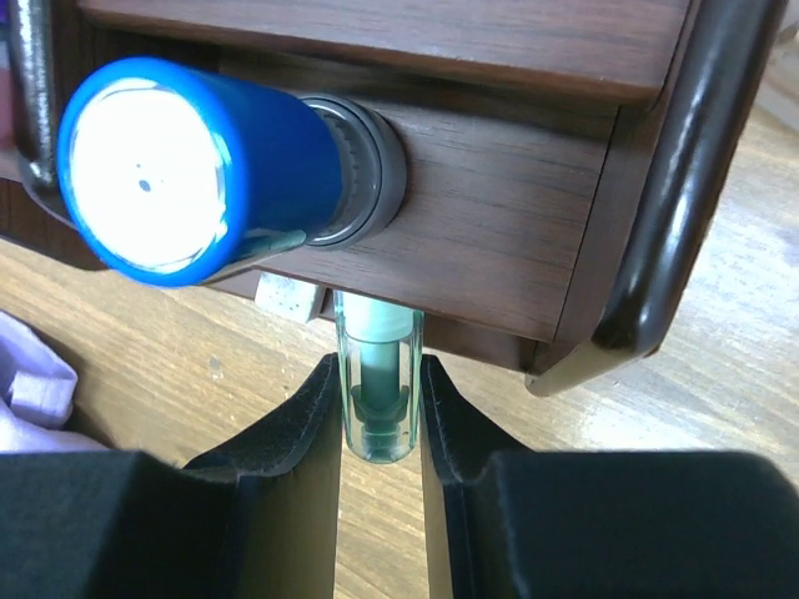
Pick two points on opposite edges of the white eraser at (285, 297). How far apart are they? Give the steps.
Real span ≈ 2.3 cm
Edge pixels: (256, 290), (321, 306)
Apparent span = √((321 − 256)² + (306 − 290)²) = 67 px
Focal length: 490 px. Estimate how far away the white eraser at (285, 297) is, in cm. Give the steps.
Distance = focal length × real span / apparent span = 490 × 2.3 / 67 = 16.8 cm
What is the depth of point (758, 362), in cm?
18.5
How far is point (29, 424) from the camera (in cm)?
24.3
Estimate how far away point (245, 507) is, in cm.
5.3
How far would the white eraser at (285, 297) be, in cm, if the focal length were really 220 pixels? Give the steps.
Distance = focal length × real span / apparent span = 220 × 2.3 / 67 = 7.6 cm
